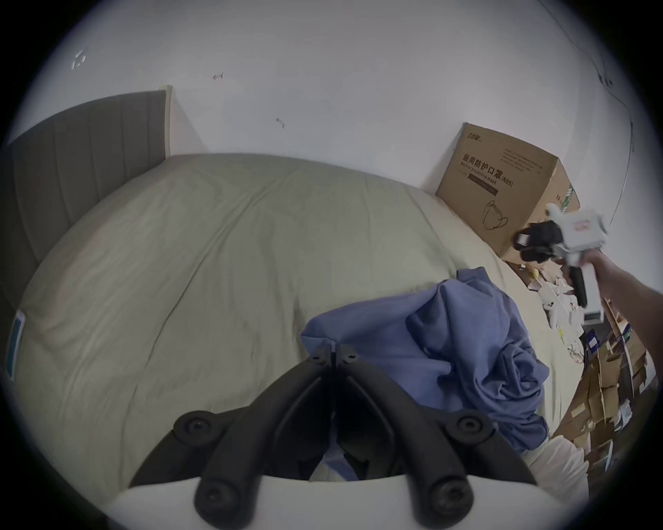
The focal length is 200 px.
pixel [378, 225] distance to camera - 463mm
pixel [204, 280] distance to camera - 228mm
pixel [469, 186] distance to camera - 769mm
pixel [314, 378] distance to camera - 75mm
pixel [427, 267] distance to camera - 376mm
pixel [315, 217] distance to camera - 415mm
